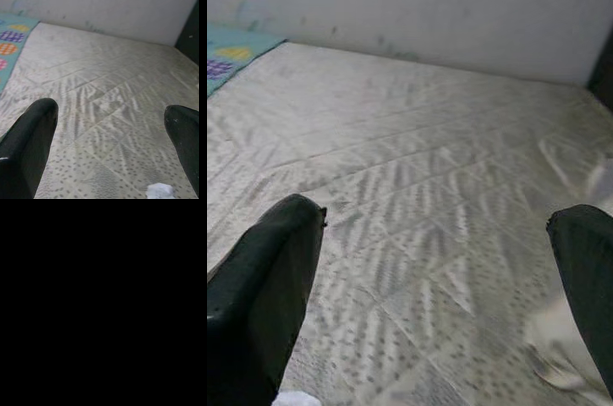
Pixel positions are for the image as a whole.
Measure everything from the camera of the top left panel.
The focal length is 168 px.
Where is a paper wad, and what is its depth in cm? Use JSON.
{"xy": [159, 191], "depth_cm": 40.9}
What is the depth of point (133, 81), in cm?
86.1
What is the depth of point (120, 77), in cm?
86.8
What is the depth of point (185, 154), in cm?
8.2
